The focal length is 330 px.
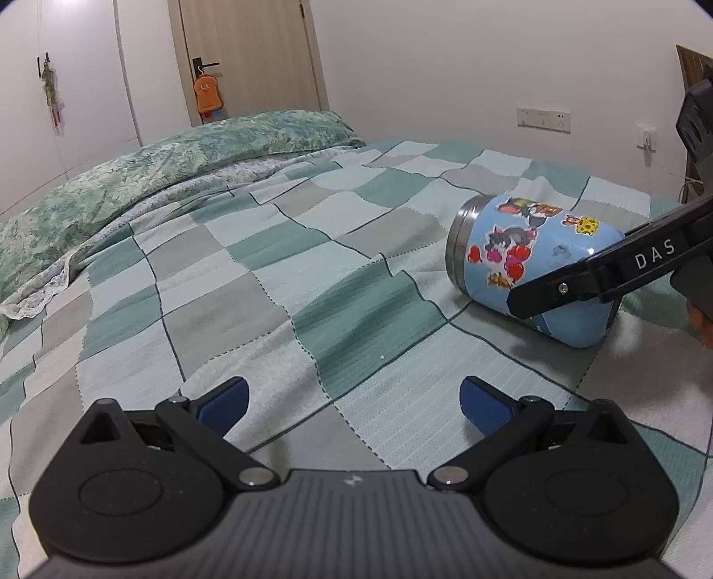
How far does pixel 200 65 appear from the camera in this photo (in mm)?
1355

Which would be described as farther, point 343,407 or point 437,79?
point 437,79

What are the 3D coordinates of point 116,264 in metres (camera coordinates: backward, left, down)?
(-0.408, 0.368, -0.047)

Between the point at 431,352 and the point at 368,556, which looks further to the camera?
the point at 431,352

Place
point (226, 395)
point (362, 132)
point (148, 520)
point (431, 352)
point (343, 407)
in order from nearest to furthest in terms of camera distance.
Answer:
point (148, 520) → point (226, 395) → point (343, 407) → point (431, 352) → point (362, 132)

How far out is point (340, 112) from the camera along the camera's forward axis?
6.508ft

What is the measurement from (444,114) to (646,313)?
1.61 m

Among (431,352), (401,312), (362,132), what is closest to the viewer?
(431,352)

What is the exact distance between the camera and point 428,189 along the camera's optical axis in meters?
0.43

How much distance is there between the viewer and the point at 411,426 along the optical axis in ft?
0.54

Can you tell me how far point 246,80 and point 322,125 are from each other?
1.25m

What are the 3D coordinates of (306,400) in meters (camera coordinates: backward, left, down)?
(-0.187, 0.031, 0.061)

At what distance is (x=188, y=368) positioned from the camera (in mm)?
217

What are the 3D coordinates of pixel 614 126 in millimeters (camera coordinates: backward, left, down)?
(-894, -1002, -663)

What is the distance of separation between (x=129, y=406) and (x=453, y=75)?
1.71 metres

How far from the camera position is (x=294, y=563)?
0.04 meters

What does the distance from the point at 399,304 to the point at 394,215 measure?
0.570 feet

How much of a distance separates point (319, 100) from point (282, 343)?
2173 millimetres

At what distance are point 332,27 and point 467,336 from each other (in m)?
2.21

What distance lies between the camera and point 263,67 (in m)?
1.60

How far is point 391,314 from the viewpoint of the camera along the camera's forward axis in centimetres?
23.8

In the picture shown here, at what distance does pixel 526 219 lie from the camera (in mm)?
180

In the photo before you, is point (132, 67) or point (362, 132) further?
point (362, 132)
